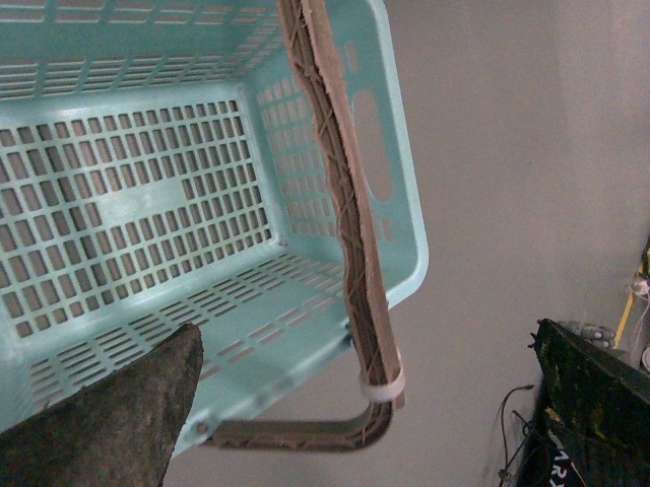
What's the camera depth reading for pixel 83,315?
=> About 37.0 cm
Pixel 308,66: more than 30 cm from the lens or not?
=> No
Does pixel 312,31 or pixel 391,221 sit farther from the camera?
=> Pixel 391,221
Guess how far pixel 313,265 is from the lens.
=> About 45.0 cm
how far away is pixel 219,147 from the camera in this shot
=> About 45.3 cm
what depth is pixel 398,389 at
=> About 19.0 cm
